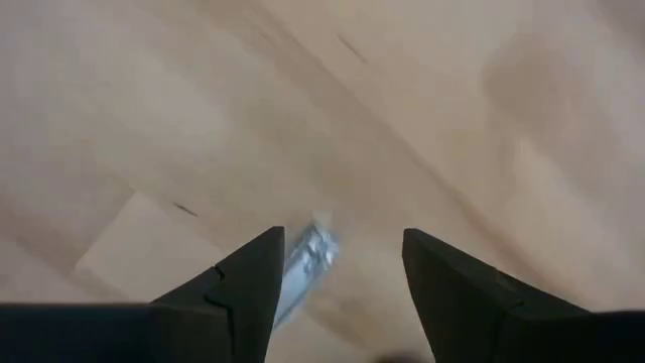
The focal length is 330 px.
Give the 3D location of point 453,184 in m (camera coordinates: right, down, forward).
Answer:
(0.066, 0.000, 0.163)

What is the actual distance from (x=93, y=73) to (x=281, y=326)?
0.450 feet

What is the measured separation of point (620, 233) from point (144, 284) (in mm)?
251

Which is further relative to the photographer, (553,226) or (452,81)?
(553,226)

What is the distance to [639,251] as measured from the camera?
18.8cm

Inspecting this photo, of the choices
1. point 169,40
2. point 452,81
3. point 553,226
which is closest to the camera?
point 169,40

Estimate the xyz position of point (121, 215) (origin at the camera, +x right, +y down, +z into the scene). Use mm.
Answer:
(-85, 14, 140)

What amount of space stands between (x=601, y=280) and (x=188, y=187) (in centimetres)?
22.9

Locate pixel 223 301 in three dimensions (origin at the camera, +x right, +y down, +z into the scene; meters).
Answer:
(-0.018, 0.022, 0.061)

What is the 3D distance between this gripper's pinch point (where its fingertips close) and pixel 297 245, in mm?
50

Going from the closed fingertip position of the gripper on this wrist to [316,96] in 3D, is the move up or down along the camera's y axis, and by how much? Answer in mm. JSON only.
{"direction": "up", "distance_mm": 57}

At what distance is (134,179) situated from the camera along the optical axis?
5.45 inches

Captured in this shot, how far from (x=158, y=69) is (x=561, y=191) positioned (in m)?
0.21

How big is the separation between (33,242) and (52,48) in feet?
0.26

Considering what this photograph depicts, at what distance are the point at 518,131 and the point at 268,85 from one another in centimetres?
12.6

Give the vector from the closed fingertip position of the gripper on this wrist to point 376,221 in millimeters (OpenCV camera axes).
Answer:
(17, 0, 50)

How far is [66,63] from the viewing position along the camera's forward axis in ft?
0.42

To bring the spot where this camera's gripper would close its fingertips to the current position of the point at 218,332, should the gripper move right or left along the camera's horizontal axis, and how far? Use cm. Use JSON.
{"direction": "left", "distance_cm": 2.8}

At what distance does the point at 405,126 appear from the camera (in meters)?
0.15

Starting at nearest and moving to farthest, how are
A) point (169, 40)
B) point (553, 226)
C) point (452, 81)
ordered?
point (169, 40) < point (452, 81) < point (553, 226)

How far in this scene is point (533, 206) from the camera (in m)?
0.17

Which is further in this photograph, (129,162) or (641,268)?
(641,268)

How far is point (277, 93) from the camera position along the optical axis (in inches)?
5.64

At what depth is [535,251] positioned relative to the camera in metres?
0.18

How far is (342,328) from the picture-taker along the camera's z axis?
0.16 meters

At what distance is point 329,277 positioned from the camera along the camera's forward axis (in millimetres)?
158
